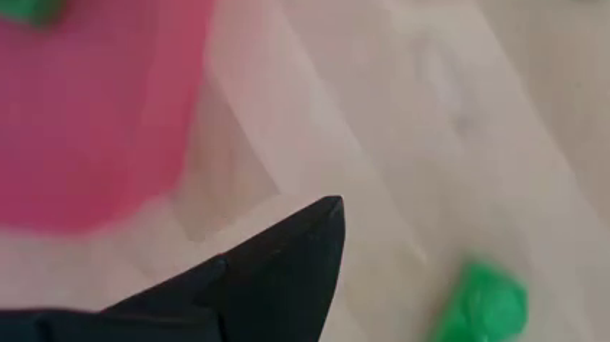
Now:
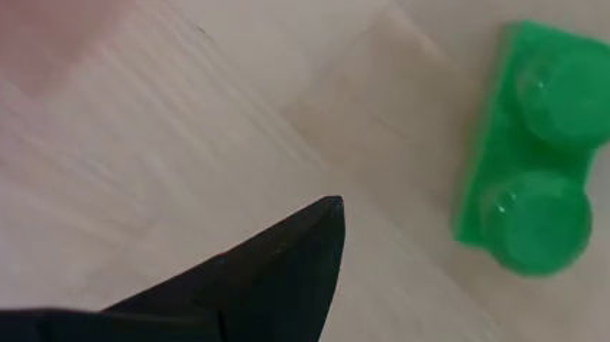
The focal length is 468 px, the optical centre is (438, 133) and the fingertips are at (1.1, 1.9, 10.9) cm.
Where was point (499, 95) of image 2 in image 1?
[459, 302]
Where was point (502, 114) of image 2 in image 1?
[460, 316]
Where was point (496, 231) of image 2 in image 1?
out of view
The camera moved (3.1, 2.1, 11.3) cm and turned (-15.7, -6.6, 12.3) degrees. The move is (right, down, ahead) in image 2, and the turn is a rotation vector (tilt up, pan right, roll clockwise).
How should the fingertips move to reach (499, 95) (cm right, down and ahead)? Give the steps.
Match in image 1: (459, 302)
Lens distortion: small
Without the rotation = (459, 302) rotated by (15.7, 6.6, -12.3) degrees = (532, 156)
Shift in y = 156 - 95 = 61 px
Pixels from centre = 156 - 133 = 23 px
Depth = (focal length * move down - pixels from centre * move ahead) / shift = (468 * 2.1 - 23 * 11.3) / 61 = (982.8 - 259.9) / 61 = 722.9 / 61 = 11.9 cm
Right of the camera = (x - centre x) * depth / focal length = (499 - 438) * 11.9 / 468 = 1.6 cm
Down from the camera = (y - centre y) * depth / focal length = (95 - 133) * 11.9 / 468 = -1.0 cm
Offset = (right, down, depth) - fingertips = (1.6, -1.0, 11.9) - (1.1, 1.9, 10.9) = (0.5, -2.9, 1.0) cm
Between the fingers? no
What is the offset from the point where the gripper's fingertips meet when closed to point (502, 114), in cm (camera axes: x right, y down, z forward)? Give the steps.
Match in image 1: (460, 316)
Lens distortion: small
Without the rotation = (460, 316) rotated by (15.7, 6.6, -12.3) degrees = (535, 168)
Shift in y = 168 - 114 = 54 px
Pixels from centre = 168 - 133 = 35 px
Depth = (focal length * move down - pixels from centre * move ahead) / shift = (468 * 2.1 - 35 * 11.3) / 54 = (982.8 - 395.5) / 54 = 587.3 / 54 = 10.9 cm
Right of the camera = (x - centre x) * depth / focal length = (502 - 438) * 10.9 / 468 = 1.5 cm
Down from the camera = (y - centre y) * depth / focal length = (114 - 133) * 10.9 / 468 = -0.4 cm
Offset = (right, down, depth) - fingertips = (1.5, -0.4, 10.9) - (1.1, 1.9, 10.9) = (0.4, -2.3, 0.0) cm
Between the fingers? no
